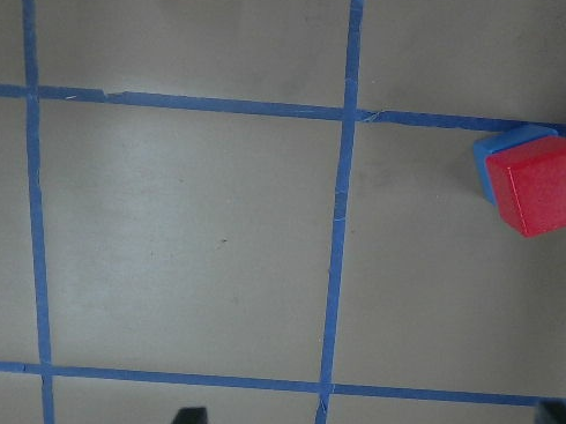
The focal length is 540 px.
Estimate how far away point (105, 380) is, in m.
0.476
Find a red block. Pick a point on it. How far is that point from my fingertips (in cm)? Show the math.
Where the fingertips would meet: at (367, 416), depth ≈ 16.0 cm
Red block: at (540, 177), depth ≈ 33.6 cm
Forward = object depth - fingertip depth = 33.6 - 16.0 = 17.6 cm
Right of the fingertips ≈ 12.1 cm
Down from the fingertips ≈ -8.6 cm
Total distance = √(forward² + right² + down²) = √(17.6² + 12.1² + (-8.6)²) = 23.0 cm
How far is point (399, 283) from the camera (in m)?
0.454
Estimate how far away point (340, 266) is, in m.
0.450
